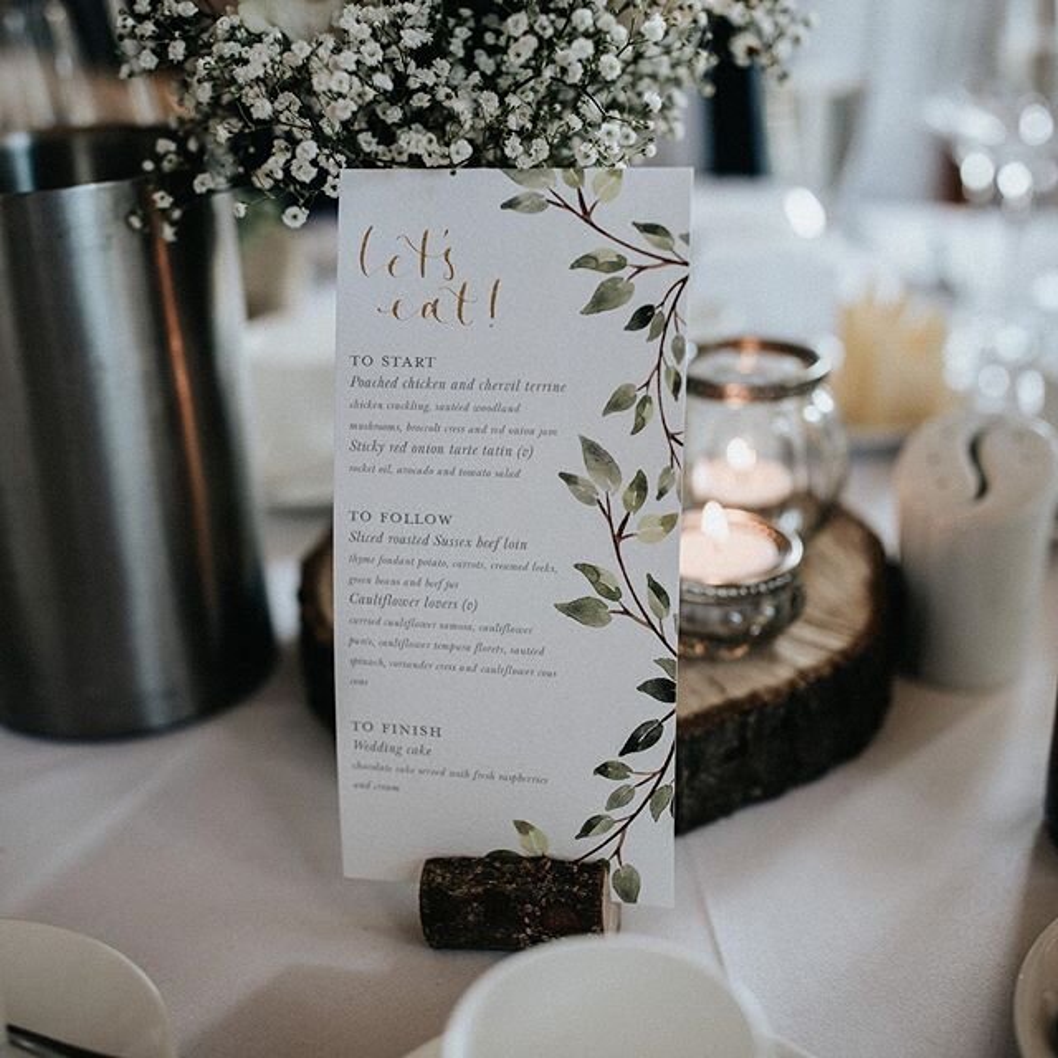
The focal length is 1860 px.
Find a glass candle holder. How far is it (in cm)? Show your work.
Position in the image: (764, 432)
Endpoints: (729, 339), (804, 534)
Span in pixels = sqrt((804 - 729)^2 + (534 - 339)^2) = 209 px
Real span ≈ 8.3 cm
Depth = focal length * real span / span in pixels = 1860 * 8.3 / 209 = 73.9 cm
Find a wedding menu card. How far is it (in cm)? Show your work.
Position in the image: (508, 516)
Endpoints: (508, 848), (513, 174)
Span in pixels = sqrt((513 - 508)^2 + (848 - 174)^2) = 674 px
Real span ≈ 20.3 cm
Depth = focal length * real span / span in pixels = 1860 * 20.3 / 674 = 56.0 cm
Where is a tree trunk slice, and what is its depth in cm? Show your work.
Position in the image: (746, 695)
Endpoints: (305, 675), (890, 680)
Span in pixels = sqrt((890 - 305)^2 + (680 - 675)^2) = 585 px
Real span ≈ 20.1 cm
Depth = focal length * real span / span in pixels = 1860 * 20.1 / 585 = 63.9 cm
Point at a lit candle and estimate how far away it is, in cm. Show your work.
Position in the image: (743, 478)
Endpoints: (691, 471), (792, 483)
Span in pixels = sqrt((792 - 691)^2 + (483 - 471)^2) = 102 px
Real span ≈ 4.0 cm
Depth = focal length * real span / span in pixels = 1860 * 4.0 / 102 = 72.9 cm
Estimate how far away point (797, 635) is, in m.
0.652
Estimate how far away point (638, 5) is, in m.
0.566
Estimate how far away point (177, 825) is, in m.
0.634
